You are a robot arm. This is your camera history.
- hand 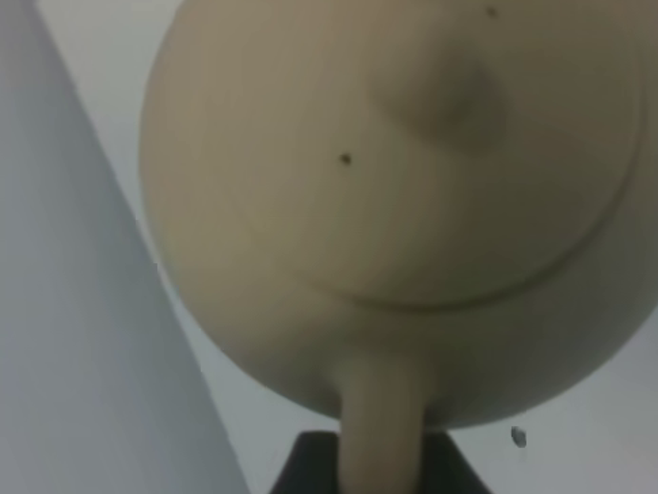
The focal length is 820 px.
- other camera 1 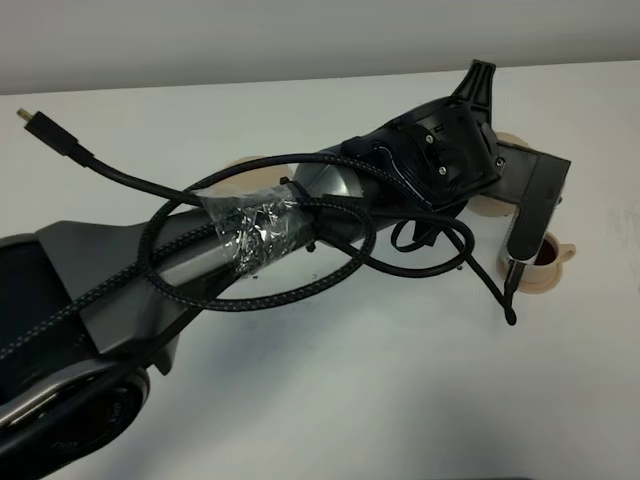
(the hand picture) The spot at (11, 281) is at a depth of 418 mm.
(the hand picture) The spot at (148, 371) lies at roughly 468 mm from the camera.
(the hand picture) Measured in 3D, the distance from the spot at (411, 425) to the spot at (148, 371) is 393 mm.
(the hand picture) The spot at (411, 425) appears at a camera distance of 95 mm.
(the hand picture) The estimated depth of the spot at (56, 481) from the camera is 436 mm.
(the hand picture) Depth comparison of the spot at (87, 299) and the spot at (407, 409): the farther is the spot at (87, 299).
